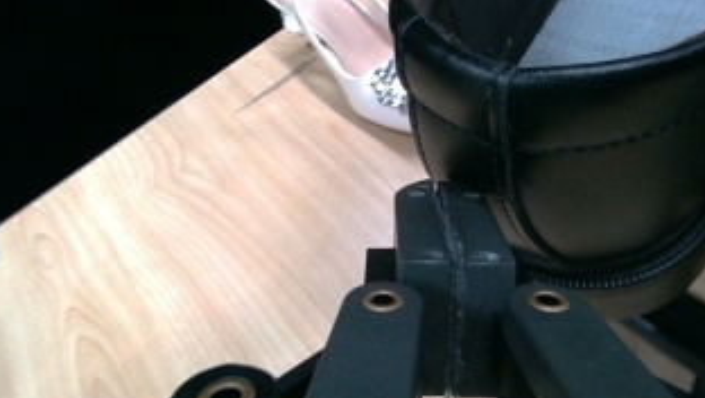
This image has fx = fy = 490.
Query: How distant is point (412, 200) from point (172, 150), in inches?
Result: The real-world distance between point (172, 150) and point (412, 200) is approximately 14.5in.
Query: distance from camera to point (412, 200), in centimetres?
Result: In this image, the depth of point (412, 200) is roughly 10.4cm.
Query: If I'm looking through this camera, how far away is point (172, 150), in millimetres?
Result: The distance between the lens and point (172, 150) is 432mm.
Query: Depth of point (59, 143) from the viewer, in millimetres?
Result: Point (59, 143) appears at a camera distance of 569mm.
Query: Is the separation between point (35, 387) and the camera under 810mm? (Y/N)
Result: Y
